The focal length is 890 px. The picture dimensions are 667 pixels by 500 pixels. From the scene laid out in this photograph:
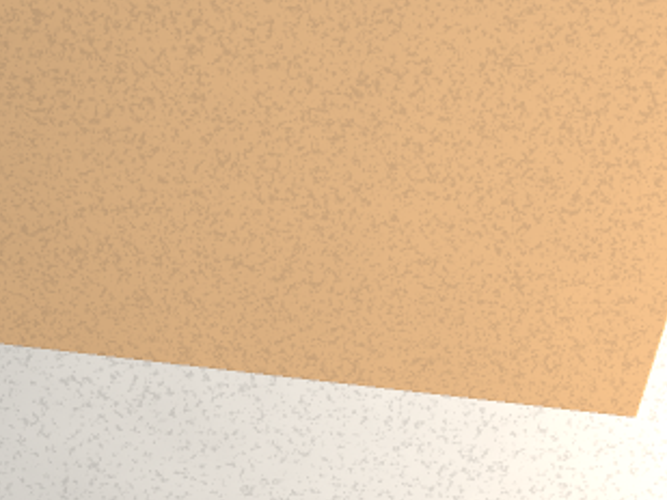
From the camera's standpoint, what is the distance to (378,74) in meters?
0.195

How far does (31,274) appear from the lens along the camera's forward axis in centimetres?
21.3

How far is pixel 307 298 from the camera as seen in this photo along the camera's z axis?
0.218m

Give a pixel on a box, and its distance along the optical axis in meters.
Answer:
(283, 85), 0.195 meters

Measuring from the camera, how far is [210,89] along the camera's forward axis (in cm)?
19.5

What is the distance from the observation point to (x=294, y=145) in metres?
0.201
